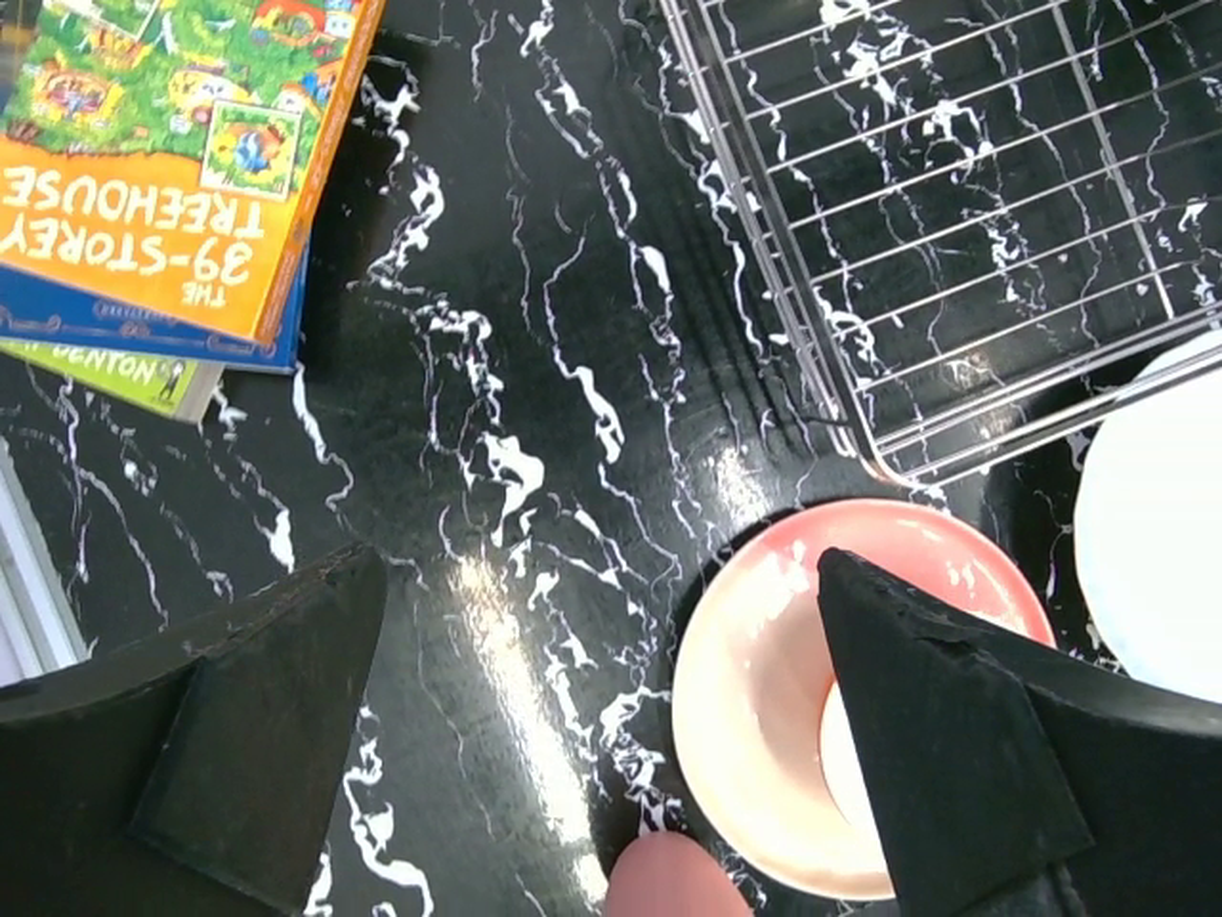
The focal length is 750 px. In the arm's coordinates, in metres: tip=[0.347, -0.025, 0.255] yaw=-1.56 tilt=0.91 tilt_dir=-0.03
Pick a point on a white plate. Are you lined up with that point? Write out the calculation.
White plate: at (1148, 514)
Where the gripper would land if it went straight down: (581, 521)
Offset right in the image ≈ 0.294 m
Offset up in the image ≈ 0.008 m
Image right, in the arm's axes = (cos(yaw), sin(yaw)) = (cos(-1.56), sin(-1.56)) = (0.011, -1.000)
Image up, in the arm's axes = (-sin(yaw), cos(yaw)) = (1.000, 0.011)
Move = offset right × image right + offset up × image up = 0.294 × (0.011, -1.000) + 0.008 × (1.000, 0.011) = (0.011, -0.294) m
New position = tip + move = (0.347, -0.025) + (0.011, -0.294) = (0.358, -0.319) m
Distance to move = √(0.011² + (-0.294)²) = 0.294 m
Lined up (within 0.02 m)? 0.294 ≥ 0.02, so no
